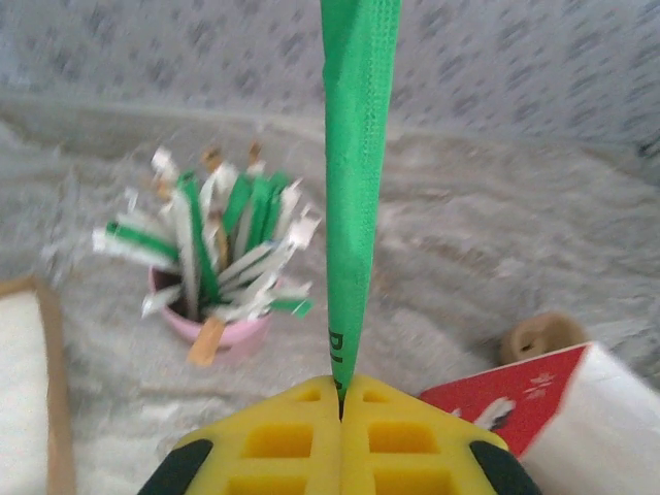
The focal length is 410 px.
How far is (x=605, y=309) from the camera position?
22.99 inches

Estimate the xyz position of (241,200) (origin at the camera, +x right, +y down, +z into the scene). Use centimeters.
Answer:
(-6.9, -3.5, 29.9)

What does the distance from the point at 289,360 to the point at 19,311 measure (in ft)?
0.91

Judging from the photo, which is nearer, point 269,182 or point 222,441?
point 222,441

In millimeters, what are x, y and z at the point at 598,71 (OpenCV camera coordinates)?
(408, -273, 620)

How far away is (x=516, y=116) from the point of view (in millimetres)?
691

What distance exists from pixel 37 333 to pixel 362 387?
435 millimetres

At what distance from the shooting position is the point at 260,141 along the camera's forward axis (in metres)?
0.58

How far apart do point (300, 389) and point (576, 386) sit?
0.869 feet

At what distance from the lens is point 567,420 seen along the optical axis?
1.003 feet

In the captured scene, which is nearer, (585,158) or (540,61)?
(540,61)

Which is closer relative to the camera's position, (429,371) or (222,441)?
(222,441)

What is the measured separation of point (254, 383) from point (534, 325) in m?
0.33

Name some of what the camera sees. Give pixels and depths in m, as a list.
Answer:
- long green stick (355, 186): 0.070 m

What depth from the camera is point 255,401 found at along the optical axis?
43.2cm

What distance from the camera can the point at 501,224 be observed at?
0.61m

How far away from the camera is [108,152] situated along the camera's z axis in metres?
0.52

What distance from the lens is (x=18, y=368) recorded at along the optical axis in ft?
1.24
